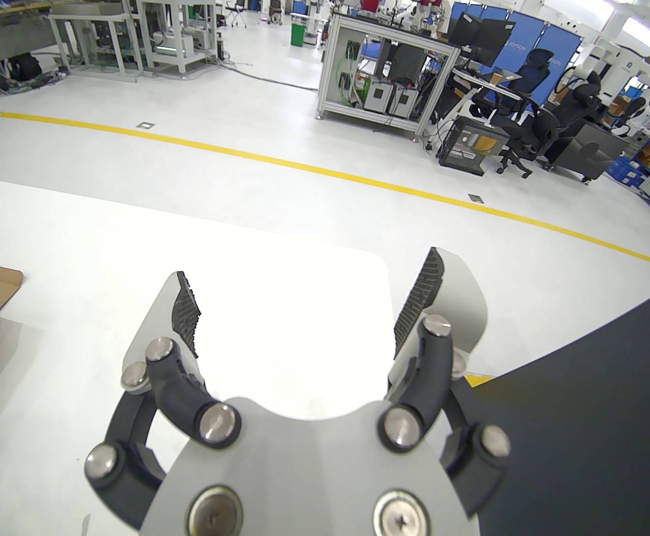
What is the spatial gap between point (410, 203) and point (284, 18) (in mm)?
9256

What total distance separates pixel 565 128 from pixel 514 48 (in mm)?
5310

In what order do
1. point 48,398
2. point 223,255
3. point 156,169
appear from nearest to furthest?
point 48,398 < point 223,255 < point 156,169

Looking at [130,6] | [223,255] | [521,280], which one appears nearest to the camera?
[223,255]

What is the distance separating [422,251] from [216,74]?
366.6cm

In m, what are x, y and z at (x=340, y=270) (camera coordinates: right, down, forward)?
(0.043, 0.016, 0.408)

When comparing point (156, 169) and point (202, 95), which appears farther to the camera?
point (202, 95)

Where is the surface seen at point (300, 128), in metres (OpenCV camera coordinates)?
(-0.136, -1.322, 2.394)

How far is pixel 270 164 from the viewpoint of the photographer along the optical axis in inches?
74.00

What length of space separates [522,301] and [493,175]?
66.71 inches

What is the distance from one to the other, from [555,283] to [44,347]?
2.25 metres

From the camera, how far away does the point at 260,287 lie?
36.6 cm

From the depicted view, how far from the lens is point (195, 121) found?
220.3 cm

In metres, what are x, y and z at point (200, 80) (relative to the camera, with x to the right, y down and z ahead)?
(-1.437, -2.308, 2.990)

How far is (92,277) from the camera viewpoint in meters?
0.34

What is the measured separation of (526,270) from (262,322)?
188.6cm

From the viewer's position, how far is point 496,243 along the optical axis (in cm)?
165.3

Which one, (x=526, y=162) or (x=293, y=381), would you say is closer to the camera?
(x=293, y=381)

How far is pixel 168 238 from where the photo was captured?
402 millimetres

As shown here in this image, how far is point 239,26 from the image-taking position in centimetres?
643.1

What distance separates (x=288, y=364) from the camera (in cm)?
29.7

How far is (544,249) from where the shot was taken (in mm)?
1705

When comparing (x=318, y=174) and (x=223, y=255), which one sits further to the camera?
(x=318, y=174)
